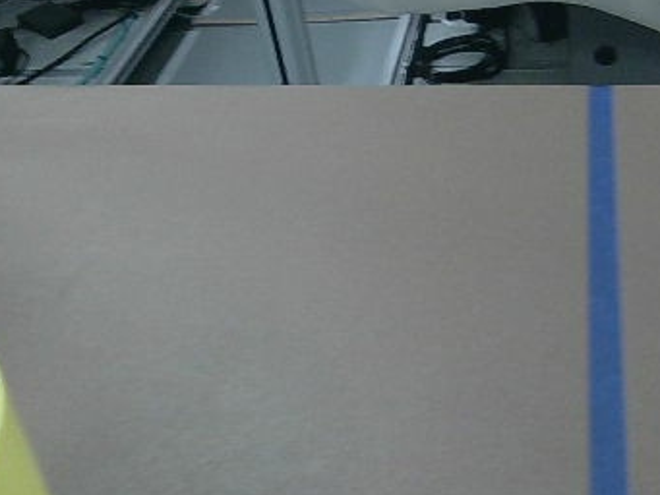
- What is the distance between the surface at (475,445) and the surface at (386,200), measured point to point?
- Around 122 mm.
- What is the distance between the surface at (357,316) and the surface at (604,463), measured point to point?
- Around 97 mm.
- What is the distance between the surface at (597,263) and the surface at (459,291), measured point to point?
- Around 50 mm.
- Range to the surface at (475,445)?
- Estimated at 275 mm.
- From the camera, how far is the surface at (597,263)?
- Estimated at 322 mm.
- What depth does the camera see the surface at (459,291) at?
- I'd say 322 mm.
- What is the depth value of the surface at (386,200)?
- The depth is 366 mm.
